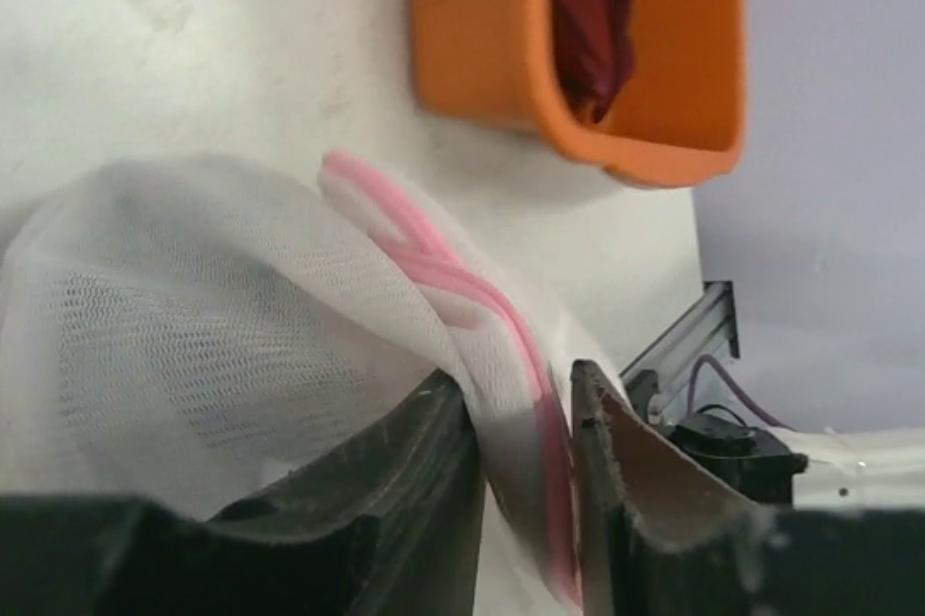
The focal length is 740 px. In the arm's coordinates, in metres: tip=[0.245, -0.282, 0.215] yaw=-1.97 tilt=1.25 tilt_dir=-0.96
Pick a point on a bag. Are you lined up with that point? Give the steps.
Bag: pixel (232, 305)
Spot straight below the gripper: (53, 346)
Gap right in the picture ≈ -0.033 m, after correcting for the viewing angle (in raw pixels, the point is right of the landing spot)
Gap up in the picture ≈ 0.013 m
Picture right, in the arm's axes = (cos(yaw), sin(yaw)) = (cos(-1.97), sin(-1.97)) = (-0.389, -0.921)
Picture up, in the arm's axes = (-sin(yaw), cos(yaw)) = (0.921, -0.389)
Move = gap right × picture right + gap up × picture up = -0.033 × (-0.389, -0.921) + 0.013 × (0.921, -0.389) = (0.025, 0.025) m
New position = tip + move = (0.245, -0.282) + (0.025, 0.025) = (0.270, -0.257) m
Length of the move = √(0.025² + 0.025²) = 0.035 m
Lined up (within 0.02 m)? 0.035 ≥ 0.02, so no
